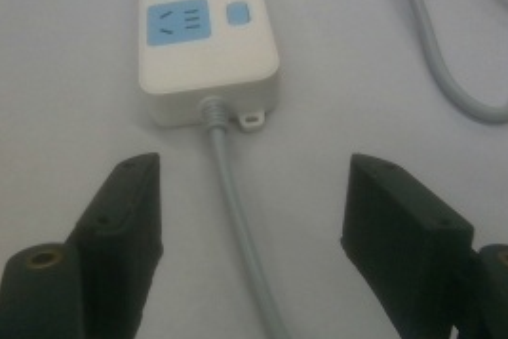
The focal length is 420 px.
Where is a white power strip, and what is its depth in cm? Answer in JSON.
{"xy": [206, 44], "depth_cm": 21.4}
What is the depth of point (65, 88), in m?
0.248
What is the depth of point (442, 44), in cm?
23.6
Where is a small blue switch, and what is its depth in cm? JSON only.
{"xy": [238, 8], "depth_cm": 22.6}
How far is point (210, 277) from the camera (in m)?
0.178
